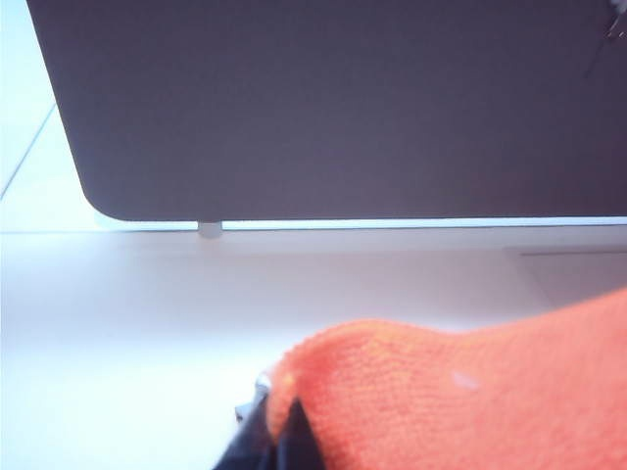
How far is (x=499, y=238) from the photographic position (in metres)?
0.48

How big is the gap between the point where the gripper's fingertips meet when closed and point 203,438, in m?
0.23

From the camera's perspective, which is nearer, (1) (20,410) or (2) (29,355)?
(1) (20,410)

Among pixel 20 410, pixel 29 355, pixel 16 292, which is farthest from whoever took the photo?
pixel 16 292

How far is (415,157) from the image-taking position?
40.3 centimetres

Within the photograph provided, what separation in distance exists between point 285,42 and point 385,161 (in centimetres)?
13.8

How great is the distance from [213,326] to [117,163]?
0.505 feet

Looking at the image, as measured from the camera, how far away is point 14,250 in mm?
396

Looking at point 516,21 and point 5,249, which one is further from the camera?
point 5,249

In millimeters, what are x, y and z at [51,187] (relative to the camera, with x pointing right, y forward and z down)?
(-280, 464, -50)

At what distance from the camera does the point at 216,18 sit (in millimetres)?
297

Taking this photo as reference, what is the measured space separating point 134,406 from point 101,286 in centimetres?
11.9

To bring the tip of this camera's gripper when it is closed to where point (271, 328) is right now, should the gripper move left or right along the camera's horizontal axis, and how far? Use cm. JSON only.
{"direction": "left", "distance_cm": 3.2}

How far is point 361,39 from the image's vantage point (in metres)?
0.32

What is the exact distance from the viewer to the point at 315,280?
41.0cm

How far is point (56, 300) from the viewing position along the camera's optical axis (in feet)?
1.19

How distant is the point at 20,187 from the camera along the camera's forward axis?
1.502 ft

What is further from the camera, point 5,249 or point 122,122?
point 5,249

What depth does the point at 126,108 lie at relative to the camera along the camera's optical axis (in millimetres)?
331

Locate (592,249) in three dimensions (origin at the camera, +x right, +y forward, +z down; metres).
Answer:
(0.294, 0.486, 0.014)

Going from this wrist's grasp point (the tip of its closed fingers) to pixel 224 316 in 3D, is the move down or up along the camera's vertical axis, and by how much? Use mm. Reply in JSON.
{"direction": "down", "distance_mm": 29}

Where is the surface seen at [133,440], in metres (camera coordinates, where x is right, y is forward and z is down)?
(-0.122, 0.289, 0.132)

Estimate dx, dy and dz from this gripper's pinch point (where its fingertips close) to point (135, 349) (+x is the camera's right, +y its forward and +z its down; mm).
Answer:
(-131, 243, 48)

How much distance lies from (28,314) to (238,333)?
0.16 metres

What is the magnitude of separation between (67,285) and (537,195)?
452 millimetres

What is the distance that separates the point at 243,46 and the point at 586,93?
291 millimetres

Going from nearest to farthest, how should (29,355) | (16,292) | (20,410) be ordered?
1. (20,410)
2. (29,355)
3. (16,292)
